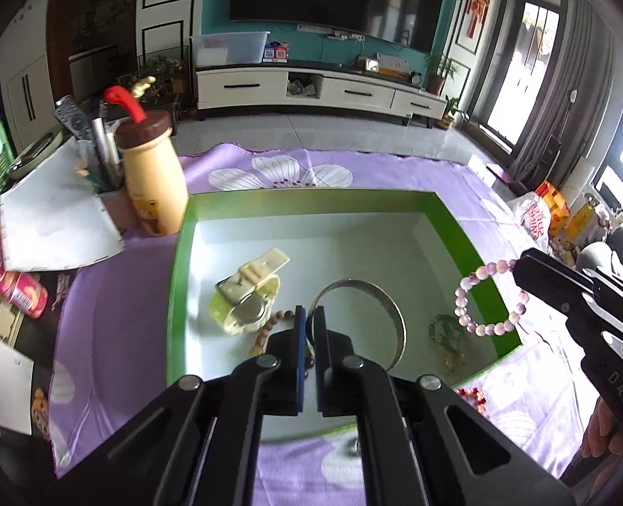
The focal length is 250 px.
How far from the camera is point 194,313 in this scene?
202 mm

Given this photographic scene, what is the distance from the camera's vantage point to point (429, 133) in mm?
1917

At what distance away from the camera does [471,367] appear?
20.8cm

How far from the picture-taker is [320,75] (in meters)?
1.41

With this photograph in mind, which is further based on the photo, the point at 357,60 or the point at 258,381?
the point at 357,60

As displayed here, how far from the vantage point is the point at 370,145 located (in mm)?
1490

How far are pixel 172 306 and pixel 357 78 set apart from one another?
1.88 meters

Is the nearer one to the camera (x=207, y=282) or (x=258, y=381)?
(x=258, y=381)

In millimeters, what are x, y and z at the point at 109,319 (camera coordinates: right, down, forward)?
(-208, 70, 187)

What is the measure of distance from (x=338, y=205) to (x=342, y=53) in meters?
1.99

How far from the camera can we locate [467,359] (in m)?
0.21

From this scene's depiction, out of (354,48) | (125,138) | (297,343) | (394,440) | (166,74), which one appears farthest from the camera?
(354,48)

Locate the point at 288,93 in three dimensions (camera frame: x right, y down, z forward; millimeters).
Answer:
(-155, -1123, 1492)

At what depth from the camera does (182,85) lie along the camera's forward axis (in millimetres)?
1246

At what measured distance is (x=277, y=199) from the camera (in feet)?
0.78

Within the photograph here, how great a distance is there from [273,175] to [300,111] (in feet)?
5.11

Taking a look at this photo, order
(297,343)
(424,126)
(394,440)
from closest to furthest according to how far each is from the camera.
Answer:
(394,440) → (297,343) → (424,126)

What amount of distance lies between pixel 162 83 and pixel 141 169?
1.66 meters

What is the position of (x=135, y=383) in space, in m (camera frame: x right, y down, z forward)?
(-0.156, 0.118, 0.158)

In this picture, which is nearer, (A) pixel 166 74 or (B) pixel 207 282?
(B) pixel 207 282

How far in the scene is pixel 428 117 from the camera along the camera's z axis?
189.5 cm

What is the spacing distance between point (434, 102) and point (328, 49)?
3.336 feet

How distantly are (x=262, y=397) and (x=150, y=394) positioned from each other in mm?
170
